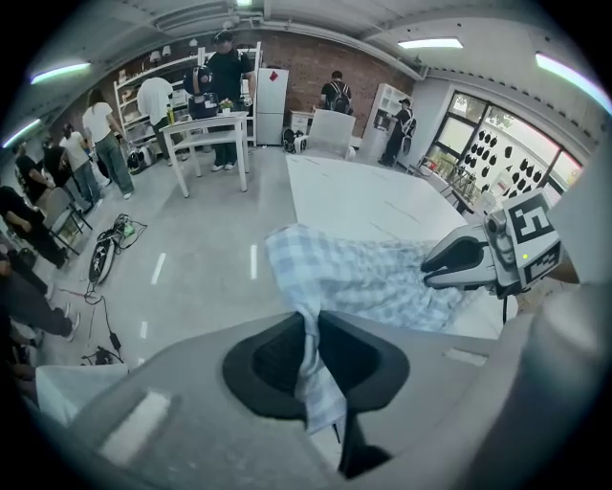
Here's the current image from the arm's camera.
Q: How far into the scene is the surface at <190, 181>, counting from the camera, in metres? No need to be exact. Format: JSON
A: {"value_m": 1.5}
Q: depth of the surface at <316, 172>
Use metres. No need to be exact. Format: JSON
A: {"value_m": 0.4}
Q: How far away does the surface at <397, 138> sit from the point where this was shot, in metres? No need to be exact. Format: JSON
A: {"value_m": 2.8}
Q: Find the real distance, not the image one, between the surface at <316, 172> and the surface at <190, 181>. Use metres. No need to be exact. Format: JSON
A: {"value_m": 2.1}
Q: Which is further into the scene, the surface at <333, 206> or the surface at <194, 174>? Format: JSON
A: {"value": "surface at <194, 174>"}
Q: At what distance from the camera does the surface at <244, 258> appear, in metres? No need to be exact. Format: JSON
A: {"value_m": 1.0}
